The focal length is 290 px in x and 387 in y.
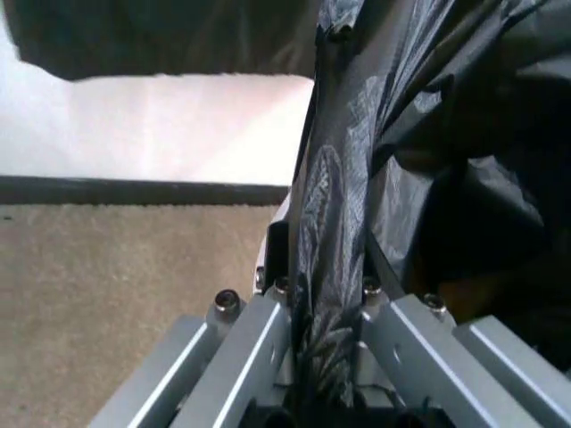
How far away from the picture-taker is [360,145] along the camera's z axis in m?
0.087

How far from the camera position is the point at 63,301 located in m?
0.409

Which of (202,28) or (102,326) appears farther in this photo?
(102,326)

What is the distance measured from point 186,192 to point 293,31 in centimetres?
33.8

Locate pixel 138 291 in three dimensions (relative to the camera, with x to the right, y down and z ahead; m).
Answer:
(-0.234, 0.091, 0.463)

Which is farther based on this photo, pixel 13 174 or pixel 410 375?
pixel 13 174

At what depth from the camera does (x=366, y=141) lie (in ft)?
0.287

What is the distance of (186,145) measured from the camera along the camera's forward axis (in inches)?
17.16

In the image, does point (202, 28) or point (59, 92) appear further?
point (59, 92)

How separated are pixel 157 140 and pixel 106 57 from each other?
234mm

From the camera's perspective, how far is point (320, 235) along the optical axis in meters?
0.090

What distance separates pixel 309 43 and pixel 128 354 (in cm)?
40.8

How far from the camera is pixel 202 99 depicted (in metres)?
0.374

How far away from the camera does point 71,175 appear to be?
0.415m

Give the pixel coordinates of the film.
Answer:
(327,294)

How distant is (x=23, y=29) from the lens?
152 mm

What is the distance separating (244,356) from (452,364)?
4.8 cm

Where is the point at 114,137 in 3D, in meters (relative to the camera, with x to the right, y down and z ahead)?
(-0.227, -0.079, 0.383)
